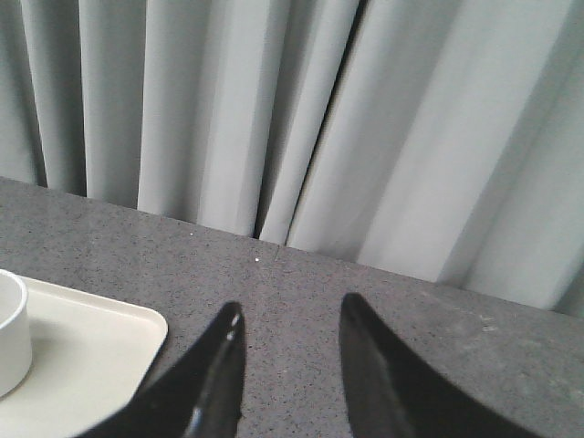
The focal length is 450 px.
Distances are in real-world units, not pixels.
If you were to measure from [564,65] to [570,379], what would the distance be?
38.0 cm

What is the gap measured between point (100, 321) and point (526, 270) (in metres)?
0.583

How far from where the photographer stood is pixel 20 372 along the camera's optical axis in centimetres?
42.0

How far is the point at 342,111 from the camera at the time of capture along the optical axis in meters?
0.574

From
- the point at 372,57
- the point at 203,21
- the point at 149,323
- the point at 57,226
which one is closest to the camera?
the point at 149,323

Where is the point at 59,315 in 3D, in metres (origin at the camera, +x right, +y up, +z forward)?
(-0.250, -0.116, 0.494)

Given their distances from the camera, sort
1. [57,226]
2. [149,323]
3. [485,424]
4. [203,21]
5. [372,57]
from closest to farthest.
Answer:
[485,424] → [149,323] → [372,57] → [203,21] → [57,226]

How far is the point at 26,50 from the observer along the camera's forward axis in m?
0.630

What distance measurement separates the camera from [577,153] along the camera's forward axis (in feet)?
1.908

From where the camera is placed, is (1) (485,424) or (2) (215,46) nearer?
(1) (485,424)

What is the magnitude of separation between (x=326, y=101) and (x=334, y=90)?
2.1 centimetres

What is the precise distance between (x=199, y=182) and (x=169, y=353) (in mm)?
289

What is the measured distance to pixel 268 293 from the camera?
1.931 ft

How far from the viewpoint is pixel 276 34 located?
54.3 centimetres

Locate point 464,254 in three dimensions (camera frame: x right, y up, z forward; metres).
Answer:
(0.260, -0.067, 0.669)

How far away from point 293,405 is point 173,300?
0.629 ft

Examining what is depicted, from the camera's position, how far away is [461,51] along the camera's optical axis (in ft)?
1.806

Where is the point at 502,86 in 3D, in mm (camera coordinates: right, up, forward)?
(254, 146, 541)

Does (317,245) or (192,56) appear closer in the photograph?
(192,56)

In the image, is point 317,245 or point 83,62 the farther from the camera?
point 317,245

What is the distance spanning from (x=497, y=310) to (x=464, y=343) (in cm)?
10.4

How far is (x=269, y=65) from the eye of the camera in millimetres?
560

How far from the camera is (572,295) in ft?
2.233
